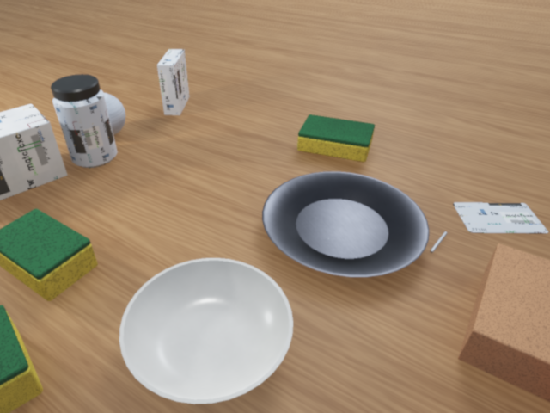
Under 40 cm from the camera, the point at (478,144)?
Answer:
no
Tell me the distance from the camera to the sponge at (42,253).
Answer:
38.4 cm
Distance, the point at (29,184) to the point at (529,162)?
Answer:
67.3 cm
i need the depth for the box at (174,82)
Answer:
66.4 cm
